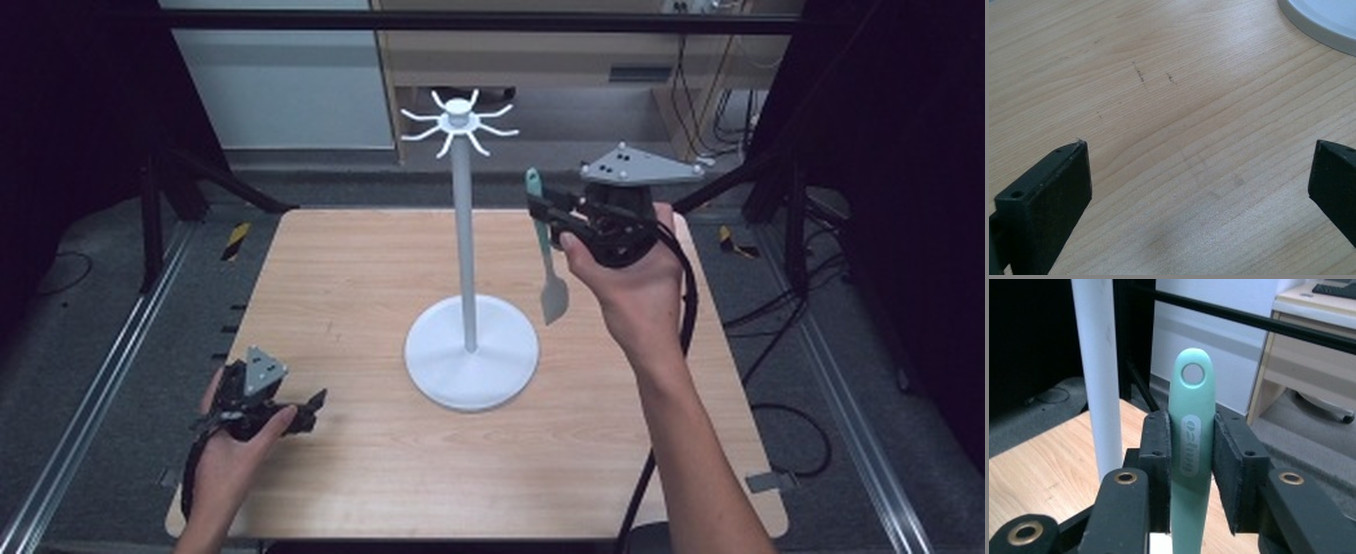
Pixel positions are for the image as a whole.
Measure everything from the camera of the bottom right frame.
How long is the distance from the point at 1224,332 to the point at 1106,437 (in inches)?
54.20

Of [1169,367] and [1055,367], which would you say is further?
[1169,367]

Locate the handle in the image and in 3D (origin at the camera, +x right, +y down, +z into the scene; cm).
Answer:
(1191,430), at (0.7, 0.5, 10.2)

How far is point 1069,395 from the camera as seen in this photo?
1.79 metres

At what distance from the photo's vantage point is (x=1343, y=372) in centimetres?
122.8

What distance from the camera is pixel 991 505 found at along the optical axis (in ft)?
1.50

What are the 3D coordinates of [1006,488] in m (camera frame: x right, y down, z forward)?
(-0.293, 0.128, 0.487)

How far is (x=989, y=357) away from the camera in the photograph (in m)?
1.27

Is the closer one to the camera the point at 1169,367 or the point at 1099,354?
the point at 1099,354

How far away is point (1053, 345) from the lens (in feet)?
4.96

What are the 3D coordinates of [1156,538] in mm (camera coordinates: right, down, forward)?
(-24, 183, 417)

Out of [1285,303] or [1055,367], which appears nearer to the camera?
[1285,303]

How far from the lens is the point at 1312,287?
4.572ft

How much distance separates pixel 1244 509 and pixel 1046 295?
1555 mm

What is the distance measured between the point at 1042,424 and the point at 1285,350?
1320 mm

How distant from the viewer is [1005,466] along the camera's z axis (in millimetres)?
528

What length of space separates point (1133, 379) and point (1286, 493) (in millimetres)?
1579

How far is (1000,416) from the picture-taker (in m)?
1.55
